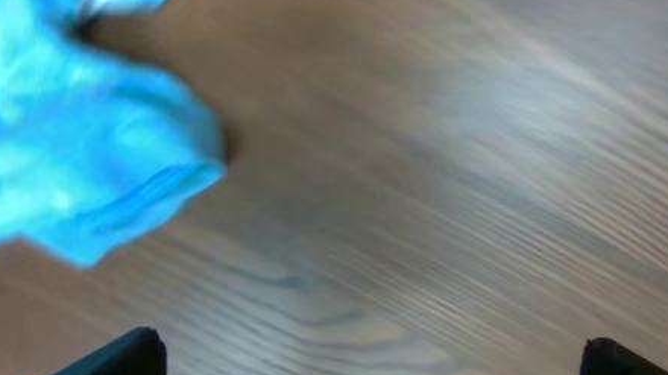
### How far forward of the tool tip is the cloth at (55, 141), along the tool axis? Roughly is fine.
0.14 metres.

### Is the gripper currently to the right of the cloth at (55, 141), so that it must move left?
Yes.

